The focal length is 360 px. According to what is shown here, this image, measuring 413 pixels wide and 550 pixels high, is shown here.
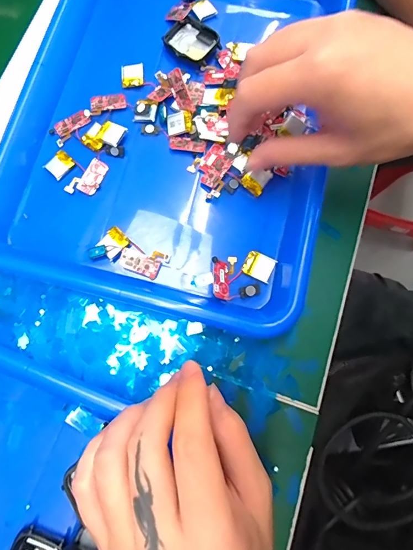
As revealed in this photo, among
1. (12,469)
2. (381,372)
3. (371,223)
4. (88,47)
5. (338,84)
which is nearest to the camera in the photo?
(338,84)

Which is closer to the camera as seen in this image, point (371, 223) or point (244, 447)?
point (244, 447)

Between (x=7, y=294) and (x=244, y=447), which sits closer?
(x=244, y=447)

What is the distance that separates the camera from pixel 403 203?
0.96 meters

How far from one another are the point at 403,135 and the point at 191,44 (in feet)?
0.70

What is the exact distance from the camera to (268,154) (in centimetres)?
22.8

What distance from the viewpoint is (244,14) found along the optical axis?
348 millimetres

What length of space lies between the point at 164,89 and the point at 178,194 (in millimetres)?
93

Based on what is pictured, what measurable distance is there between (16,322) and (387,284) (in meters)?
0.43

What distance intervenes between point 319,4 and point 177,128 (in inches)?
7.36

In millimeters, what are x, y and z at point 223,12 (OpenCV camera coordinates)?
(18, -273, 349)

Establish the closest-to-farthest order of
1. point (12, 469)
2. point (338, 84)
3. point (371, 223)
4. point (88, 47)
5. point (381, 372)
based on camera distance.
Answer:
1. point (338, 84)
2. point (12, 469)
3. point (88, 47)
4. point (381, 372)
5. point (371, 223)

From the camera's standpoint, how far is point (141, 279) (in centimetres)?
27.0

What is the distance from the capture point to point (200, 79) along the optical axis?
0.30m

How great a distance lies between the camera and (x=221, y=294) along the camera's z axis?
265mm

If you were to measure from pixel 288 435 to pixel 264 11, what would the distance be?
0.39 meters

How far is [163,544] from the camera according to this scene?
15.6 centimetres

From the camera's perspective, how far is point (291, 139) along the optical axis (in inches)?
8.64

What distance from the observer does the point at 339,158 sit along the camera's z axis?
211 millimetres

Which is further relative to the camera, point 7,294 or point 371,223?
point 371,223

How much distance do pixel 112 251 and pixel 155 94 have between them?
0.14 meters

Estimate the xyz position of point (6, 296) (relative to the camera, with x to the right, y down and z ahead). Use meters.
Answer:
(-0.155, 0.016, 0.267)

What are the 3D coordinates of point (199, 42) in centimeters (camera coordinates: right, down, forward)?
(-0.6, -21.0, 30.4)
